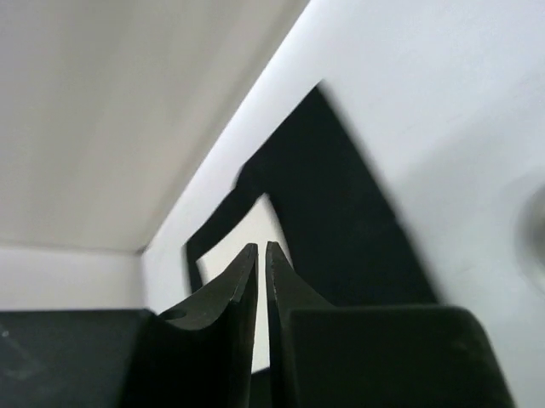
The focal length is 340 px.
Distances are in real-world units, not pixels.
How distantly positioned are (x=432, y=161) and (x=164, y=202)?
2.125 ft

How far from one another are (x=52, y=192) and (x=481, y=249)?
75.3 centimetres

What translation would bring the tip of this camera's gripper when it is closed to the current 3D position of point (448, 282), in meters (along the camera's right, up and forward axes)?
(0.152, -0.045, 0.132)

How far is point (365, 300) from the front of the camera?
1.075 feet

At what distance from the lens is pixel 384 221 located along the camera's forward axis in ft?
1.090

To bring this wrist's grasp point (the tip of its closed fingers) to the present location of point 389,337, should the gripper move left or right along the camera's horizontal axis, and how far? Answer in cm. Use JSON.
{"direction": "right", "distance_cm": 1.6}

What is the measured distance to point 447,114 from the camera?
1.005 feet

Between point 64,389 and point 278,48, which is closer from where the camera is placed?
point 64,389

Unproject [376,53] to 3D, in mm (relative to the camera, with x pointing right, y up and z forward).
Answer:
(117, 174, 381)

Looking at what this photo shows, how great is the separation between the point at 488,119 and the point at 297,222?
22.7 cm

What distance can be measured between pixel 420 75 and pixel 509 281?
209mm

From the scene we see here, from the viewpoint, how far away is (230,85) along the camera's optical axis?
608mm

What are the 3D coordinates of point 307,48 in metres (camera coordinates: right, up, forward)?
(0.048, 0.225, 0.477)

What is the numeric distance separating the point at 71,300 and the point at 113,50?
0.643m

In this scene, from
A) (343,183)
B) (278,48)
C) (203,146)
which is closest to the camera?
(343,183)

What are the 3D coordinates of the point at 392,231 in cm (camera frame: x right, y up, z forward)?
(11.3, -2.4, 32.3)

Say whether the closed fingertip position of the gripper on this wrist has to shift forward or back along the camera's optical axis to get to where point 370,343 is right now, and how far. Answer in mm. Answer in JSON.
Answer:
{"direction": "back", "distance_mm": 117}

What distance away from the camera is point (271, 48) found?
55.3 centimetres

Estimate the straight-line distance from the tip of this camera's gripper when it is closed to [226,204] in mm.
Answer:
420

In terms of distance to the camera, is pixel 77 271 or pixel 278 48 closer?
pixel 278 48

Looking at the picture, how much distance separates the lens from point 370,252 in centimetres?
33.6

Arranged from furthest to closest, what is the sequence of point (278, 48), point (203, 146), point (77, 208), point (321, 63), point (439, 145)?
point (77, 208)
point (203, 146)
point (278, 48)
point (321, 63)
point (439, 145)

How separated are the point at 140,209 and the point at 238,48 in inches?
18.04

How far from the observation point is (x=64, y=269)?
2.846 feet

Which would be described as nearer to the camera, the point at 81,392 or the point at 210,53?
the point at 81,392

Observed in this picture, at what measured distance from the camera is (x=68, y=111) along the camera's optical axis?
555mm

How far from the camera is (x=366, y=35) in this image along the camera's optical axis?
0.397 meters
